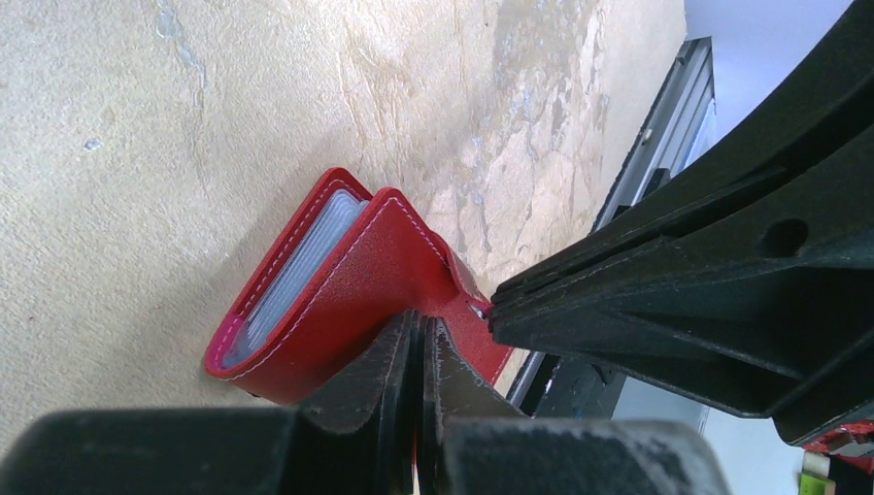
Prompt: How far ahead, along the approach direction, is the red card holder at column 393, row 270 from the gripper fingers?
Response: roughly 1.0cm

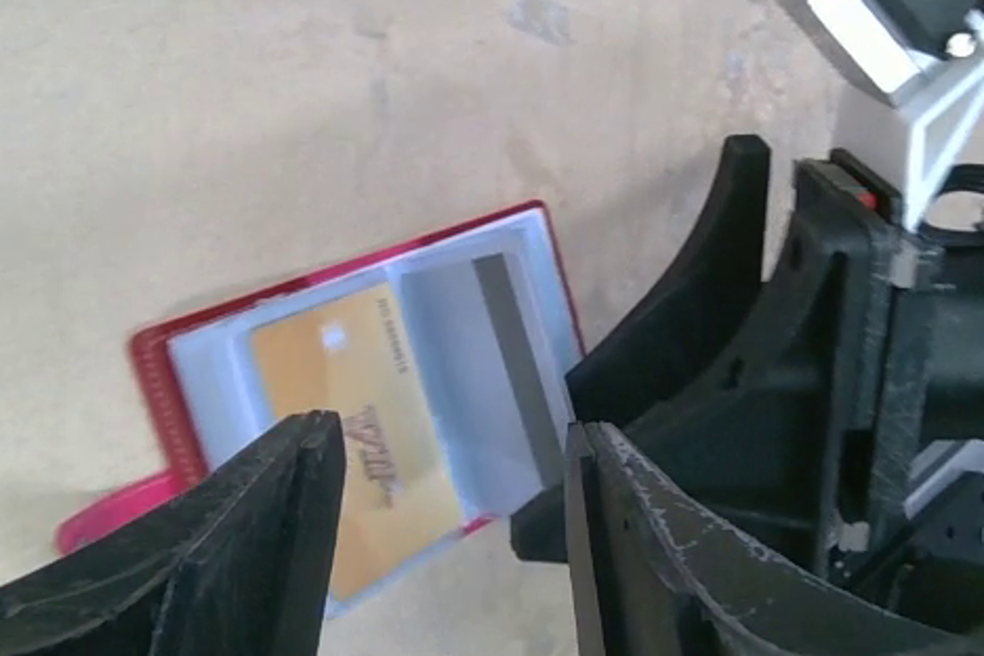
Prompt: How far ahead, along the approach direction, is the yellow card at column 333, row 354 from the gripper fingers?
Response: roughly 8.9cm

